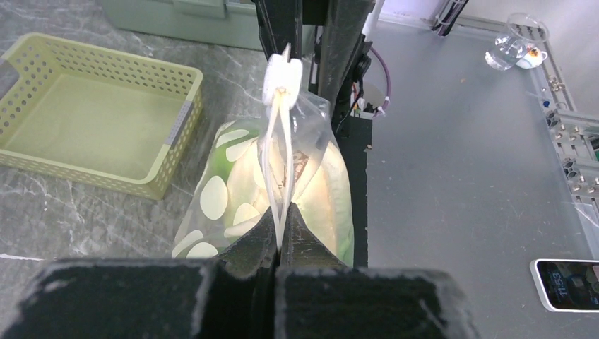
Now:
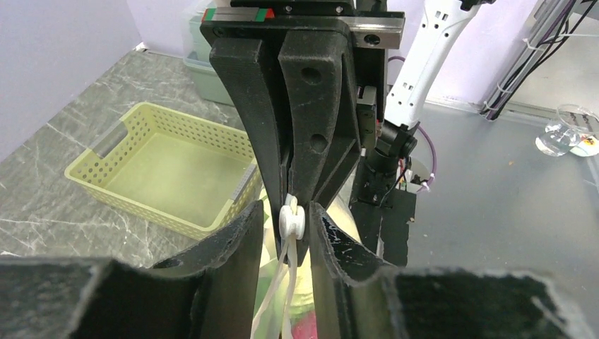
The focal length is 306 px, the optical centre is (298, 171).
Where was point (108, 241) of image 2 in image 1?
[23, 211]
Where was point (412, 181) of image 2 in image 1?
[365, 109]
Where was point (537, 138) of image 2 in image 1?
[487, 53]
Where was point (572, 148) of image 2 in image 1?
[518, 61]
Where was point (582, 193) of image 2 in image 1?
[525, 105]
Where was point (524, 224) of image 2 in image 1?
[475, 140]
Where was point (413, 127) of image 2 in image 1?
[366, 46]
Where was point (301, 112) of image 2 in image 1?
moved
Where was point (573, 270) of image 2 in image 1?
[517, 179]
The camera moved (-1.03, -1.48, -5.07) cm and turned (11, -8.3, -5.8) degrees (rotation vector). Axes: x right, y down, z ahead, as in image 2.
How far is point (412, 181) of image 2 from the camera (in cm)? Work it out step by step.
Same point in image 1: (365, 109)
Lens distortion: small
Corrected for the turn = (365, 109) rotated by (-11, 8.3, 5.8) degrees = (415, 177)
Disparity in y = 177 − 181 = -4 px, too small to triangulate
Depth ≈ 62.5 cm
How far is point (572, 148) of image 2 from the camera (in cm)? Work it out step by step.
Same point in image 1: (518, 61)
Lens distortion: small
Corrected for the turn = (518, 61) rotated by (-11, 8.3, 5.8) degrees = (589, 141)
Disparity in x = 589 − 572 = 17 px
Pixels from centre = 589 − 298 = 291 px
Depth = (focal length × move right − pixels from centre × move ahead) ÷ disparity = (306 × (-1.03) − 291 × (-5.07)) ÷ 17 = (-315.18 − (-1475.37)) ÷ 17 = 1160.19 ÷ 17 = 68.2 cm
